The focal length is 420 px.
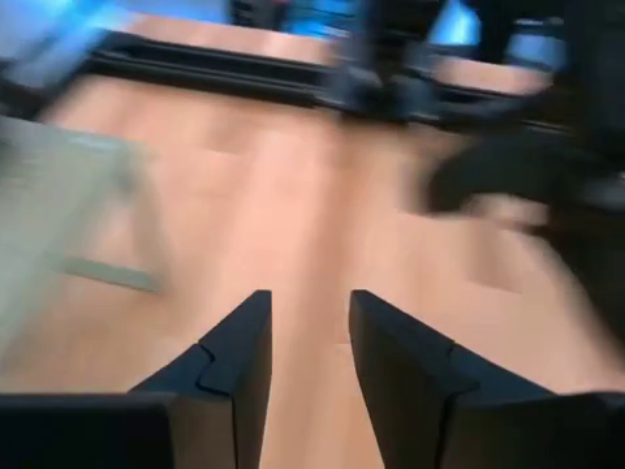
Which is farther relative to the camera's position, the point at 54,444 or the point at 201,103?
the point at 201,103

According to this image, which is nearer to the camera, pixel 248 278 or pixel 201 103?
pixel 248 278

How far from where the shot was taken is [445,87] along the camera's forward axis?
0.526 metres

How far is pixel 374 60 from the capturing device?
470 millimetres

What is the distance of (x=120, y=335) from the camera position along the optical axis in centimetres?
29.4

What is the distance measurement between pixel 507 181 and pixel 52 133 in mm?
231

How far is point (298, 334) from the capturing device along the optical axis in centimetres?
31.1

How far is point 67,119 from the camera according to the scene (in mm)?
458

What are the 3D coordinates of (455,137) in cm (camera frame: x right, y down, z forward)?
(16.1, -11.1, 49.8)

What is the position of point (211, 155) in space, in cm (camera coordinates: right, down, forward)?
(-10.7, -8.3, 43.8)

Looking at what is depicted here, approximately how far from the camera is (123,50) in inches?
21.20

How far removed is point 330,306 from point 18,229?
0.218 meters

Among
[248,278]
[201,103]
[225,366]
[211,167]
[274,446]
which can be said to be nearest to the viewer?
[225,366]

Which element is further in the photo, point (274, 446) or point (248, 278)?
point (248, 278)

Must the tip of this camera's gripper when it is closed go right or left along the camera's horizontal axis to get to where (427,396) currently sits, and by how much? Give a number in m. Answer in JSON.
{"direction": "right", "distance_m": 0.017}

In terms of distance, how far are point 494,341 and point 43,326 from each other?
1.096 ft

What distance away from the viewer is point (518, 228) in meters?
0.406

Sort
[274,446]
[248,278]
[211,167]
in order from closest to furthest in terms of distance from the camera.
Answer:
1. [274,446]
2. [248,278]
3. [211,167]

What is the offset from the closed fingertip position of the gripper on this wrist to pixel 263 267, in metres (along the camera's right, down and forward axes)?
(-0.042, 0.007, 0.238)

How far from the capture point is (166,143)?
443 mm

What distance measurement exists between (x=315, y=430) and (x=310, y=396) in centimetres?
2.2

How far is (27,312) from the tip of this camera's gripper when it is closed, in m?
0.124

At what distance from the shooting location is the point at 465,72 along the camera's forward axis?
58.4 centimetres

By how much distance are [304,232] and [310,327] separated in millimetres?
95

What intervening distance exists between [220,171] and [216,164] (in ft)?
0.040

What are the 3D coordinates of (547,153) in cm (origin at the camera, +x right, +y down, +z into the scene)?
(8.5, -2.9, 16.0)

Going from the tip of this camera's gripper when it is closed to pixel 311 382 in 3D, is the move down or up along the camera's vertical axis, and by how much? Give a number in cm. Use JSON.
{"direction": "down", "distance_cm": 8.1}
